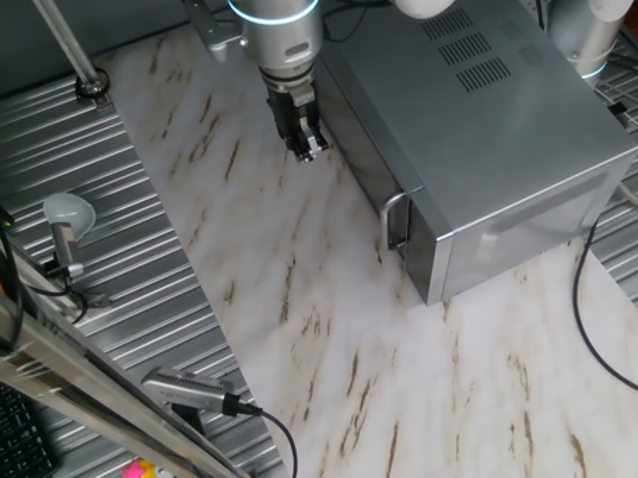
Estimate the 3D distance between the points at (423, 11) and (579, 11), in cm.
40.7
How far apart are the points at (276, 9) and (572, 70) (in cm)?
57.2
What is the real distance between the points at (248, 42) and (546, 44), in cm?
53.5
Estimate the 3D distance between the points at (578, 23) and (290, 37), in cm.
48.6
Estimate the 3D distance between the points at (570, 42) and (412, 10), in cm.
45.4
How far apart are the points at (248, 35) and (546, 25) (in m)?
0.53
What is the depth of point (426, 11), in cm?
65.4
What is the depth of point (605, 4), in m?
0.93
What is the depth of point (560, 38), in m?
1.02
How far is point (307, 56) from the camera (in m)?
0.74
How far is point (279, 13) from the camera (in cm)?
67.2
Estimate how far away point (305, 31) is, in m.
0.71
